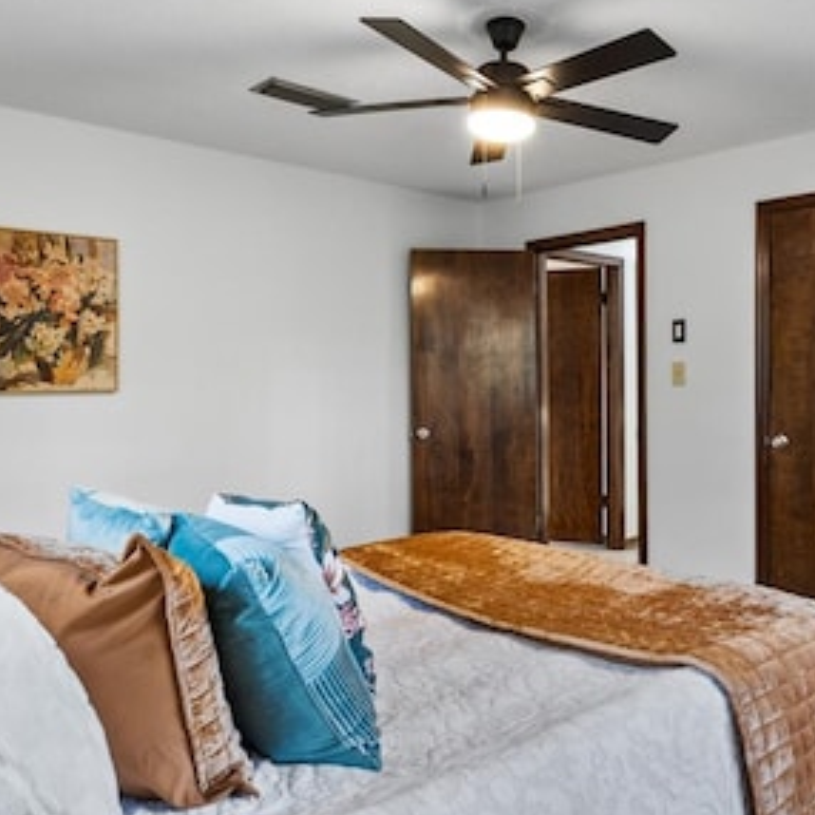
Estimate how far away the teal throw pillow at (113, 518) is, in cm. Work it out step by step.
Endpoints: (68, 511), (169, 536)
True size ≈ 21.3 cm
Size in the image = sqrt((169 - 68)^2 + (536 - 511)^2) = 104 px
Focal length ≈ 860 px
Depth = focal length * true size / size in the image = 860 * 21.3 / 104 = 176.1 cm
